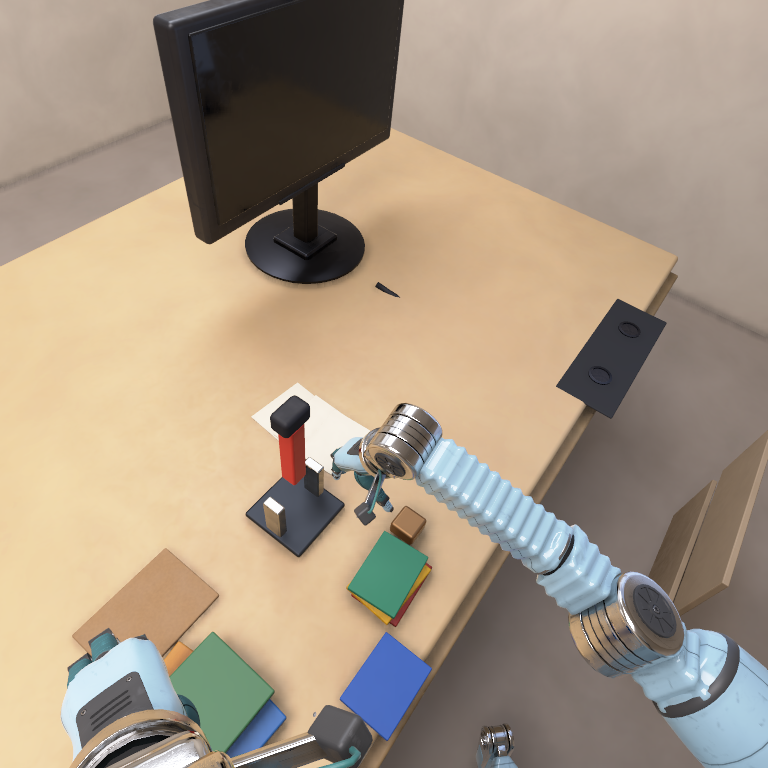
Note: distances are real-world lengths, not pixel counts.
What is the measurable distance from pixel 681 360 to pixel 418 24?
195.8cm

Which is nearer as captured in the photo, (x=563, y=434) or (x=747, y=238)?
(x=563, y=434)

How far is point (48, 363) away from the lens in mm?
1183

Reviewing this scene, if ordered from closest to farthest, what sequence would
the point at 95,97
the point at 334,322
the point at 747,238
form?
the point at 334,322 → the point at 747,238 → the point at 95,97

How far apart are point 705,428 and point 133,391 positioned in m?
2.042

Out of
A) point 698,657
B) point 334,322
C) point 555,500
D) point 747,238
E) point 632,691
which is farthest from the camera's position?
point 747,238

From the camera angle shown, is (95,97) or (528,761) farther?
(95,97)

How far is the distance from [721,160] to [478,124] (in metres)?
1.096

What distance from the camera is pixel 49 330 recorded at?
4.071 ft

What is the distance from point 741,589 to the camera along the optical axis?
5.794 feet

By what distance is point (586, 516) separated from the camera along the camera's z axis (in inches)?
73.91

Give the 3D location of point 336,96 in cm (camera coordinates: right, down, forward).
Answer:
(-10.6, -64.4, 125.2)

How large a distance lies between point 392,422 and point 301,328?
73.2 centimetres

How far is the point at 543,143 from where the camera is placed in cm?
261.9

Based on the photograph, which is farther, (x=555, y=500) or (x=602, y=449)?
(x=602, y=449)

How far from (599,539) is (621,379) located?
2.451 feet

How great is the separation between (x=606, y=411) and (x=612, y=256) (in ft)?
1.946

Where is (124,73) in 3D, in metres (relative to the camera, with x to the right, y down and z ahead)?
(-1.351, -1.616, 2.909)

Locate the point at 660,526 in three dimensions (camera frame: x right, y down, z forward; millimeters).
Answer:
(930, 479, 1880)

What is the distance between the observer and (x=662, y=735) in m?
1.486

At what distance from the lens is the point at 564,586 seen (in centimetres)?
62.7

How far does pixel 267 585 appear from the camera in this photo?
936 mm

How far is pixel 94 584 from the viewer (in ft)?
2.989
